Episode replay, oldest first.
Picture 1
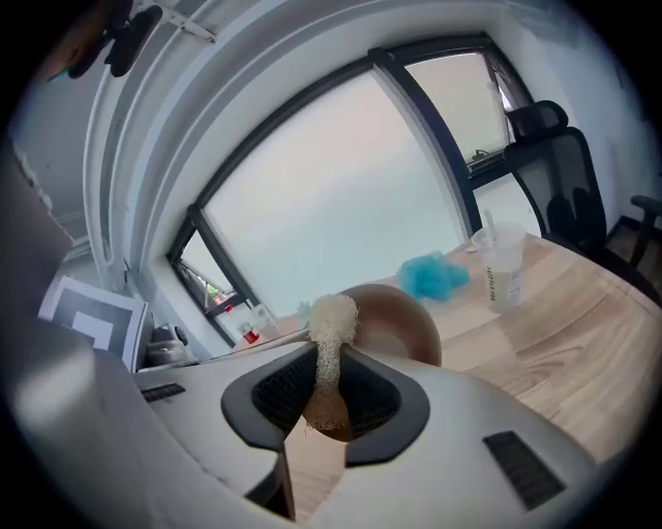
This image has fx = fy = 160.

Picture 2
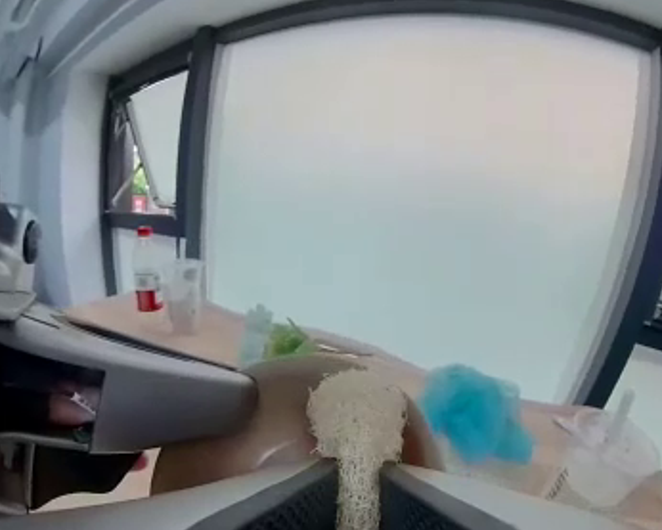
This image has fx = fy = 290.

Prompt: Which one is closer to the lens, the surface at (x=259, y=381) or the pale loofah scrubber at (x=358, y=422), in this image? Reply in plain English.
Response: Between the pale loofah scrubber at (x=358, y=422) and the surface at (x=259, y=381), the nearer to the camera turns out to be the pale loofah scrubber at (x=358, y=422).

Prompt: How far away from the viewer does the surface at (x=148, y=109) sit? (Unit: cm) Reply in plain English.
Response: The surface at (x=148, y=109) sits 142.9 cm from the camera.

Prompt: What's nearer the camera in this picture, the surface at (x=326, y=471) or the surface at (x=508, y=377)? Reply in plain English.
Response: In this photo, of the surface at (x=326, y=471) and the surface at (x=508, y=377), the one closer to the camera is the surface at (x=326, y=471).

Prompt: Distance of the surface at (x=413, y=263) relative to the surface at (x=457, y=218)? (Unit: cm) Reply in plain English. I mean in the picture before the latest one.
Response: Measured in 3D, the distance from the surface at (x=457, y=218) to the surface at (x=413, y=263) is 64.4 cm.

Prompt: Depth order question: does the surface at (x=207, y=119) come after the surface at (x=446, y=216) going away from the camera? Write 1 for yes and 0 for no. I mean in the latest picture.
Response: 1

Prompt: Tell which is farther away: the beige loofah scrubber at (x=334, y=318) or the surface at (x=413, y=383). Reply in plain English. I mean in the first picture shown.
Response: Between the beige loofah scrubber at (x=334, y=318) and the surface at (x=413, y=383), the one lying at greater depth is the beige loofah scrubber at (x=334, y=318).

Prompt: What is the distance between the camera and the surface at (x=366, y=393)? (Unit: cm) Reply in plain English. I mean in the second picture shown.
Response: The image puts the surface at (x=366, y=393) at a depth of 10.2 cm.

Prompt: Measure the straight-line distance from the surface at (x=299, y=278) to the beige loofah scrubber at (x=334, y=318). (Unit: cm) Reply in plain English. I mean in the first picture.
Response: A string stretched from the surface at (x=299, y=278) to the beige loofah scrubber at (x=334, y=318) would measure 100.7 cm.

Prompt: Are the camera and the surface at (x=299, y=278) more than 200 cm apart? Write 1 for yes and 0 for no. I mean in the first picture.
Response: 0

